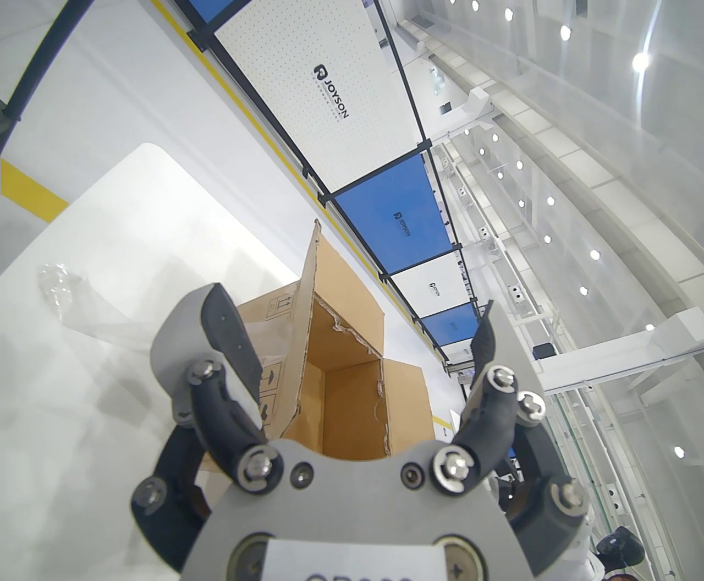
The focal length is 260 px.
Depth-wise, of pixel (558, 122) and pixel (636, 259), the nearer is pixel (636, 259).
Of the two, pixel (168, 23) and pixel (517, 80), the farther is pixel (517, 80).
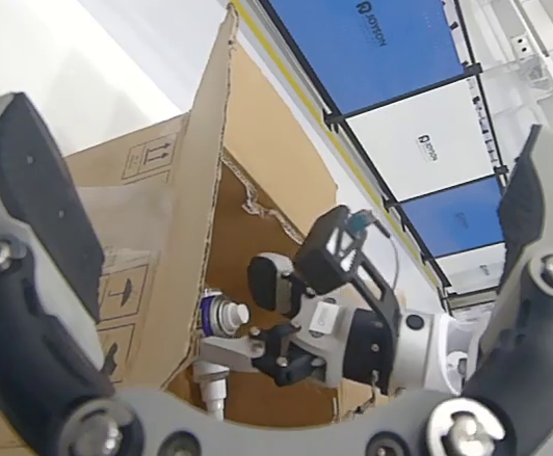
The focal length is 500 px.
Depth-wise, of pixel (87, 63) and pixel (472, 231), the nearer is pixel (87, 63).
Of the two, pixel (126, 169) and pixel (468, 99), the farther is pixel (468, 99).
